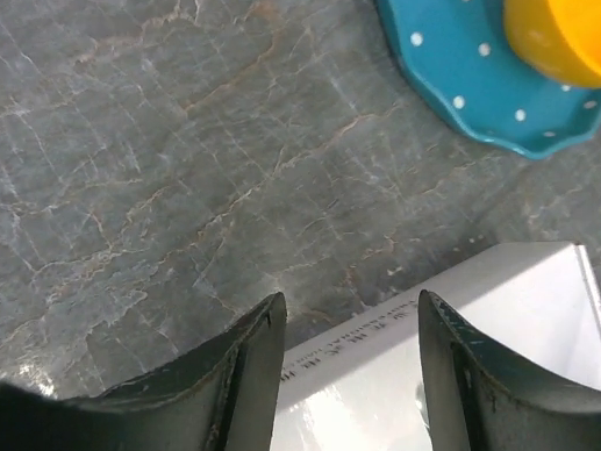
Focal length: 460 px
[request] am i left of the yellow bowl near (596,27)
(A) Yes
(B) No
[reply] (A)
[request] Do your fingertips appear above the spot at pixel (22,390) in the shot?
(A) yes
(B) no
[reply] (A)
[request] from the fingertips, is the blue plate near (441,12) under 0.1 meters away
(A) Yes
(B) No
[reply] (B)
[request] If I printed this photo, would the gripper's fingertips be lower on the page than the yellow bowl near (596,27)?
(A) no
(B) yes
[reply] (B)
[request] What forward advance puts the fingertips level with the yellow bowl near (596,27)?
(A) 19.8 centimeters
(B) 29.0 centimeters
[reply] (A)
